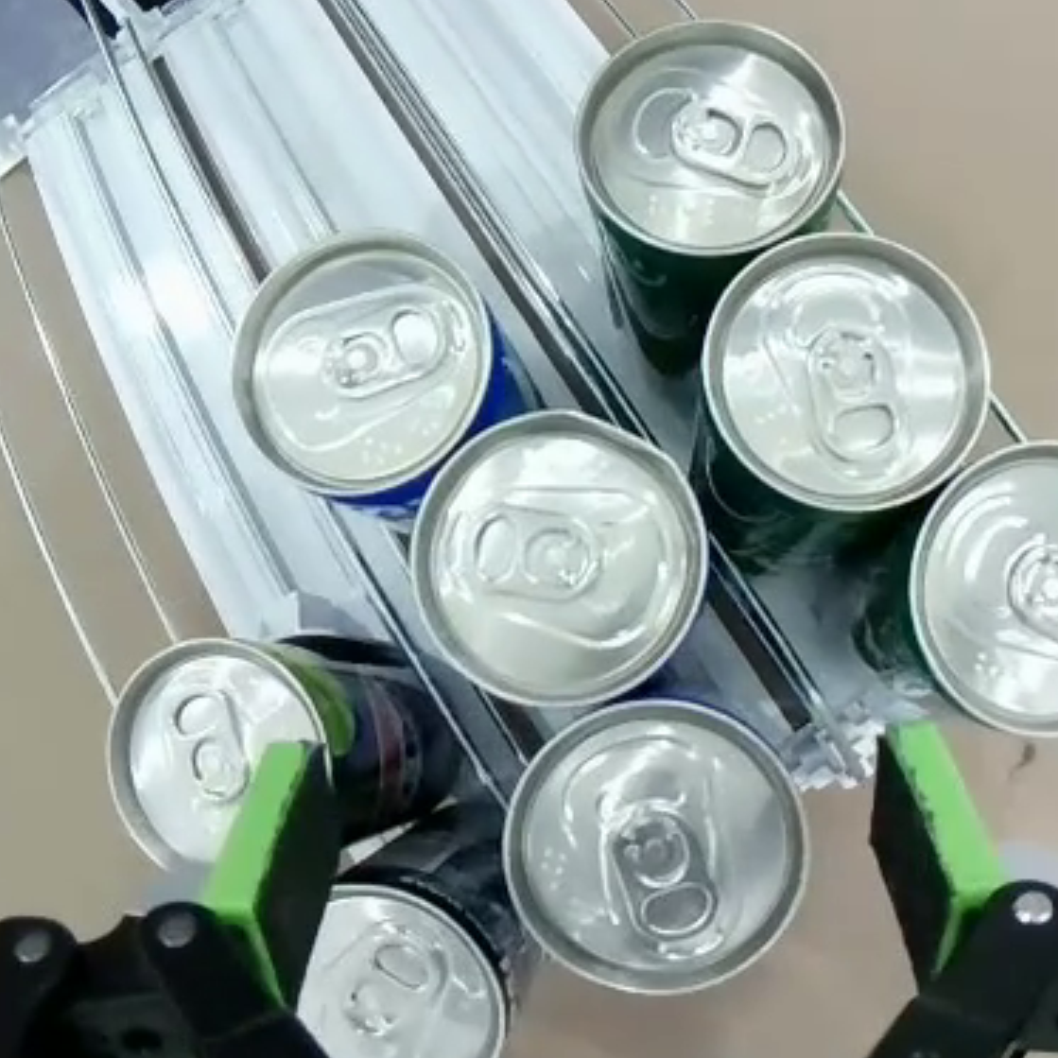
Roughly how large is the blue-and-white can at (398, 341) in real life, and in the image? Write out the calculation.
Physical size ≈ 5.0 cm
Edges: (274, 458), (467, 278)
Size in pixels = √((467 − 274)² + (458 − 278)²) = 264 px
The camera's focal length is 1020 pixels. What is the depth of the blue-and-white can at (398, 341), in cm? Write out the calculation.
Distance = focal length × physical size / size in pixels = 1020 × 5.0 / 264 = 19.3 cm
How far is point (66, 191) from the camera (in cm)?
35.8
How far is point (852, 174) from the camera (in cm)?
33.5
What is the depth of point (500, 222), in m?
0.334
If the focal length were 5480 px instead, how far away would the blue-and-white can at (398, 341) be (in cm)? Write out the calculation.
Distance = focal length × physical size / size in pixels = 5480 × 5.0 / 264 = 103.8 cm
